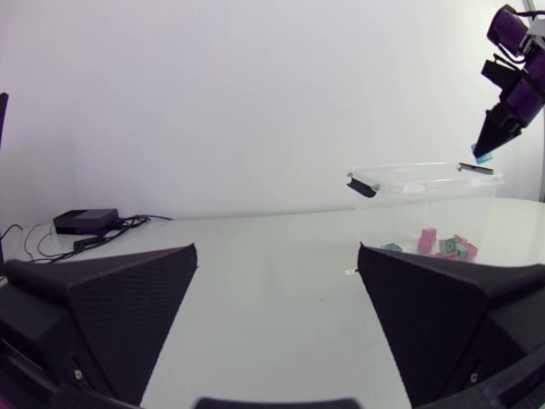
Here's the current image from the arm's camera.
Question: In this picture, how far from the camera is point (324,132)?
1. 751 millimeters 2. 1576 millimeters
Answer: 1

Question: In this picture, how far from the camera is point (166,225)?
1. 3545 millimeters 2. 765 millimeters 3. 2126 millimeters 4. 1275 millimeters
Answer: 2

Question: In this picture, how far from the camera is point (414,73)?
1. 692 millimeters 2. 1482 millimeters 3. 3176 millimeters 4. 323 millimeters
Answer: 1

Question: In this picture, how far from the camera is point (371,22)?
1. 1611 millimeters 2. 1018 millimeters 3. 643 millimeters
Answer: 3

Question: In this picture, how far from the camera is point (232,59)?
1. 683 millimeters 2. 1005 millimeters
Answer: 1

